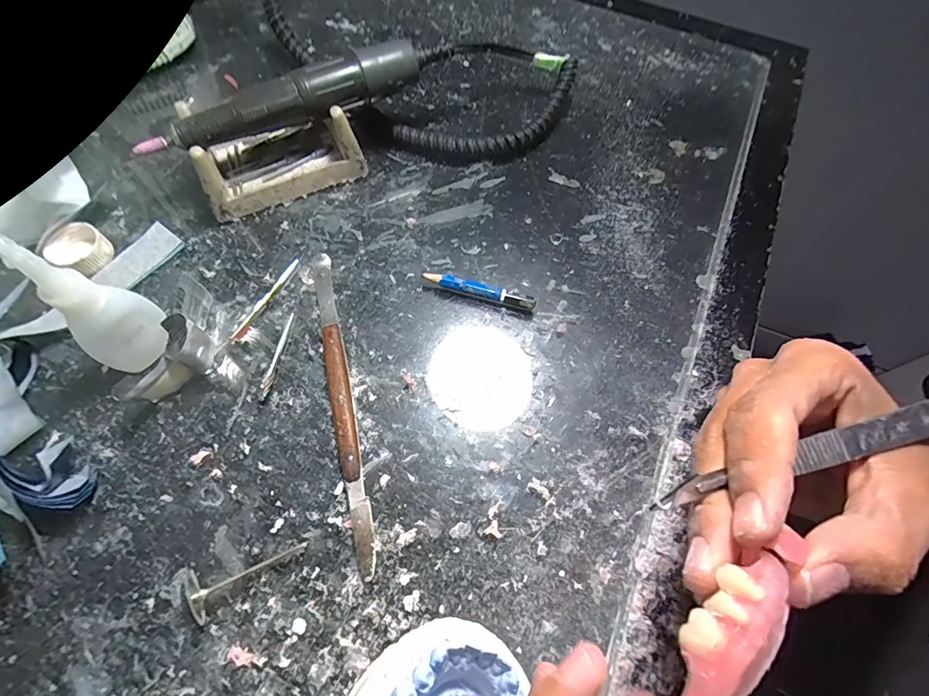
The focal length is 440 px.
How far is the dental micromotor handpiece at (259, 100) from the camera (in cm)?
25.5
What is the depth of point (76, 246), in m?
0.25
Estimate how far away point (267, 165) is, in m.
0.26
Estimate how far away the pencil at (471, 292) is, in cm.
25.6
